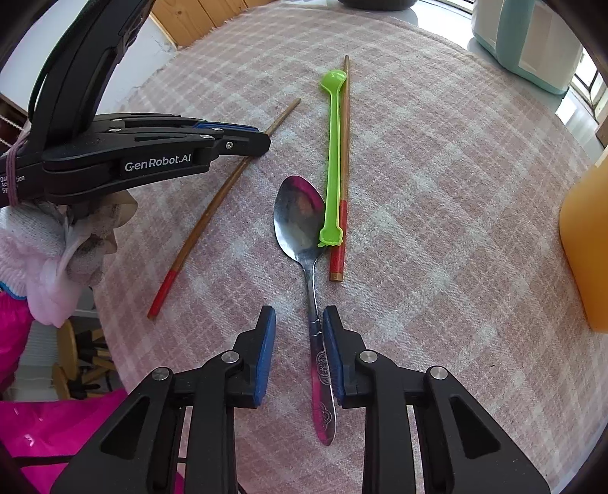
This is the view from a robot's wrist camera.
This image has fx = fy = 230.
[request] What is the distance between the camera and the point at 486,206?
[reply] That's 4.5 inches.
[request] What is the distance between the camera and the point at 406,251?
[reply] That's 4.9 inches.
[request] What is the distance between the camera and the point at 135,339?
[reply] That's 6.3 inches.
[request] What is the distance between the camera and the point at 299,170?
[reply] That's 6.0 inches.
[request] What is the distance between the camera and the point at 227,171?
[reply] That's 6.7 inches.
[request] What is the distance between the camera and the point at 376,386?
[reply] That's 2.4 inches.
